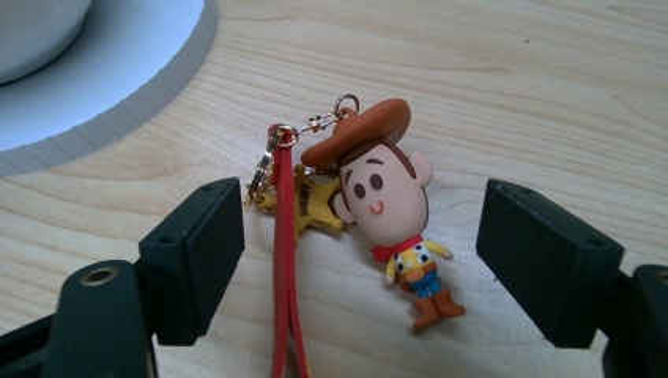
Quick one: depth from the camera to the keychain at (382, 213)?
By my estimate, the keychain at (382, 213) is 10.6cm from the camera.
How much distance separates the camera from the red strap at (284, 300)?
The distance between the lens and the red strap at (284, 300) is 10.8cm.
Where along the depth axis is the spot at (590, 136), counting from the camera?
The spot at (590, 136) sits 14.1cm from the camera.
